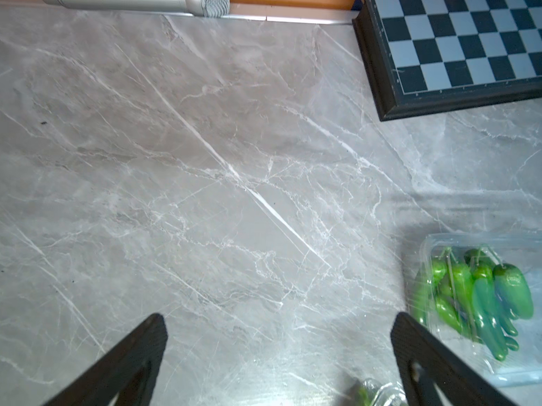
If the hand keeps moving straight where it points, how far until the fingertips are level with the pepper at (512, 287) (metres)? 0.109 metres
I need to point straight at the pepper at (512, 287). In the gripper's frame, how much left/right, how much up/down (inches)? Right by 9.2 inches and down by 3.9 inches
